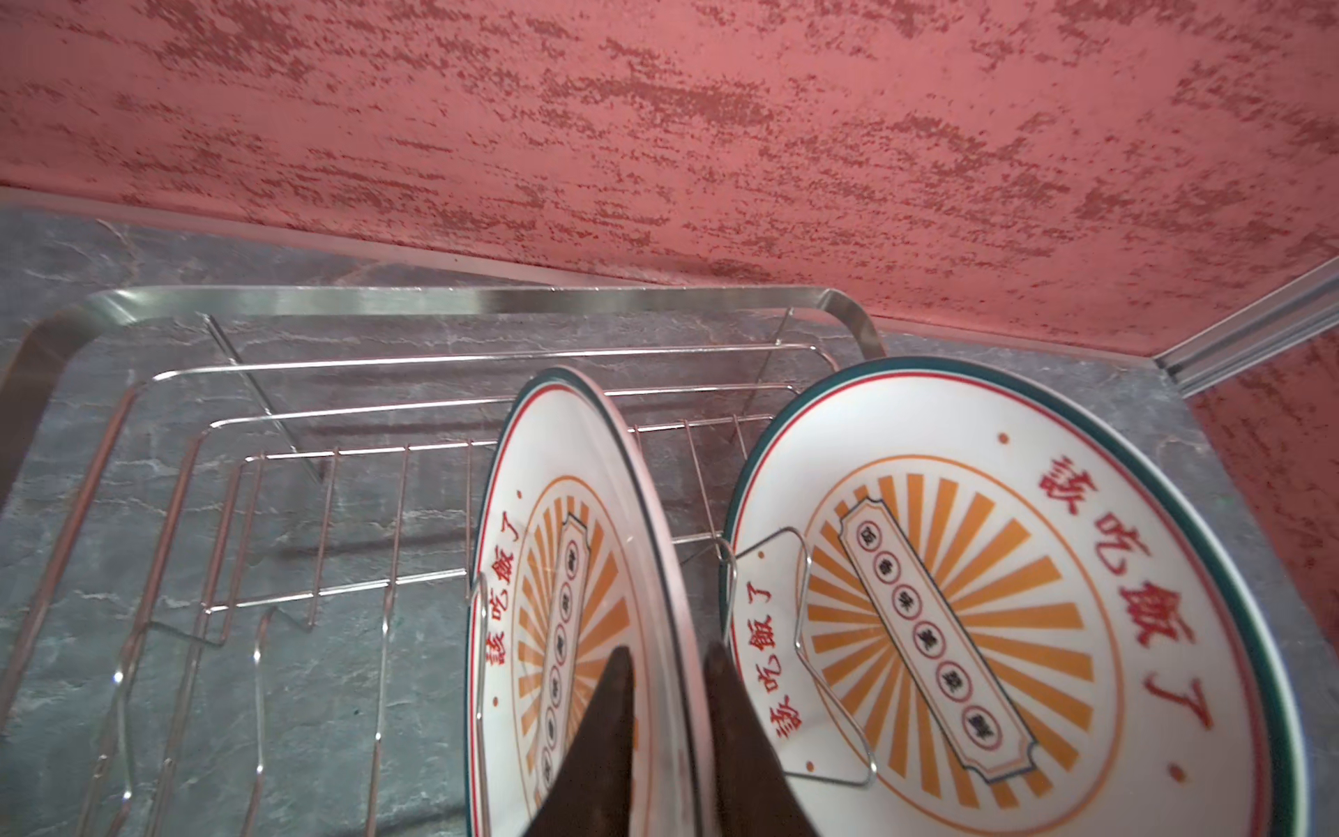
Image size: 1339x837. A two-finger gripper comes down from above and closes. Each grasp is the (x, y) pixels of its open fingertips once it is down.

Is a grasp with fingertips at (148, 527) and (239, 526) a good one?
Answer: Yes

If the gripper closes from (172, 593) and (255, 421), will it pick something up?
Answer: Yes

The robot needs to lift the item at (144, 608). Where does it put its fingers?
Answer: [[118, 538], [260, 511]]

